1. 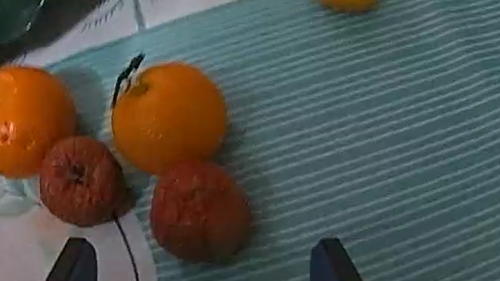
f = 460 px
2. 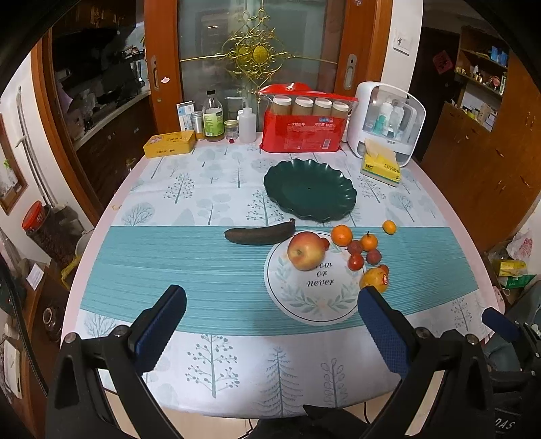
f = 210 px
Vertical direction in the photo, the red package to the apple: down.
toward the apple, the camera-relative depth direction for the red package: closer
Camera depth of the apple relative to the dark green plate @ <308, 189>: closer.
